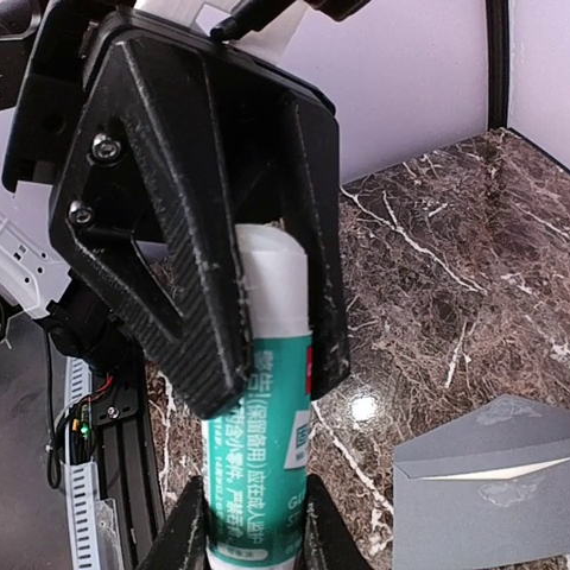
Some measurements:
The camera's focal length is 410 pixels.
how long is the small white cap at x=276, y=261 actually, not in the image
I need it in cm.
About 2.2 centimetres
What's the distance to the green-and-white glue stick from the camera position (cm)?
About 7.3 centimetres
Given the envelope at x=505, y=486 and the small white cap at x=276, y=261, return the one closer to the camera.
The small white cap
